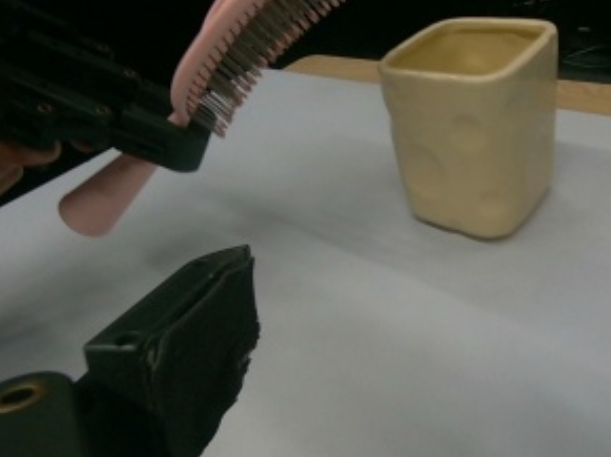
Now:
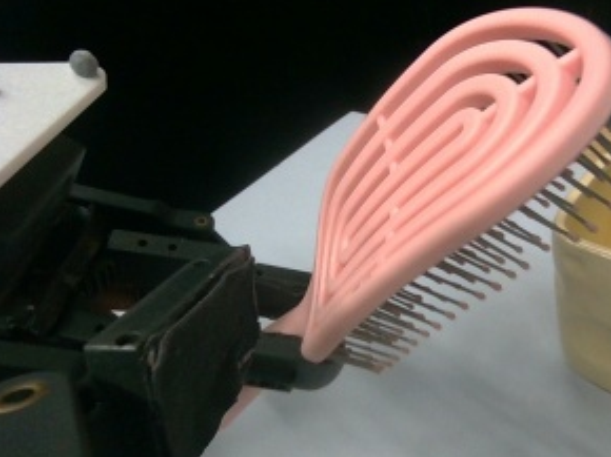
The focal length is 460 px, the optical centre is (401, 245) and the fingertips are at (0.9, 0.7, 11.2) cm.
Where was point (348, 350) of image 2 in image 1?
[203, 109]
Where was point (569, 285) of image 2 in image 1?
[397, 117]
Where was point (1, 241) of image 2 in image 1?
out of view
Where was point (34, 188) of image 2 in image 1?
out of view
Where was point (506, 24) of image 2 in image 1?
out of view
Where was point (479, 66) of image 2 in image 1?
out of view
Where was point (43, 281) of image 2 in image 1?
out of view
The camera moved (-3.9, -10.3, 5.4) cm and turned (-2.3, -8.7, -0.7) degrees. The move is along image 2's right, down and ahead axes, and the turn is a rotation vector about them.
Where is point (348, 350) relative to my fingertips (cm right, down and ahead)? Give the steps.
Same point in image 1: (203, 109)
Lens distortion: small
With the camera's turn undone = (203, 109) rotated by (2.3, 8.7, 0.7) degrees = (281, 94)
Shift in y = 94 - 350 = -256 px
Pixels from centre = 94 - 245 = -151 px
Depth = (focal length * move down - pixels from centre * move ahead) / shift = (460 * (-10.3) - (-151) * 5.4) / (-256) = (-4738 - (-815.4)) / (-256) = -3922.6 / (-256) = 15.3 cm
Right of the camera = (x - centre x) * depth / focal length = (348 - 401) * 15.3 / 460 = -1.8 cm
Down from the camera = (y - centre y) * depth / focal length = (350 - 245) * 15.3 / 460 = 3.5 cm
Offset = (right, down, depth) - fingertips = (-1.8, 3.5, 15.3) - (0.9, 0.7, 11.2) = (-2.7, 2.8, 4.1) cm
Between the fingers? no
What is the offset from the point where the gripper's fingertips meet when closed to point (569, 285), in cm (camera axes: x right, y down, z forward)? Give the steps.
Same point in image 1: (397, 117)
Lens distortion: small
With the camera's turn undone = (397, 117) rotated by (2.3, 8.7, 0.7) degrees = (469, 96)
Shift in y = 96 - 285 = -189 px
Pixels from centre = 96 - 245 = -149 px
Depth = (focal length * move down - pixels from centre * move ahead) / shift = (460 * (-10.3) - (-149) * 5.4) / (-189) = (-4738 - (-804.6)) / (-189) = -3933.4 / (-189) = 20.8 cm
Right of the camera = (x - centre x) * depth / focal length = (569 - 401) * 20.8 / 460 = 7.6 cm
Down from the camera = (y - centre y) * depth / focal length = (285 - 245) * 20.8 / 460 = 1.8 cm
Offset = (right, down, depth) - fingertips = (7.6, 1.8, 20.8) - (0.9, 0.7, 11.2) = (6.7, 1.1, 9.6) cm
Between the fingers? no
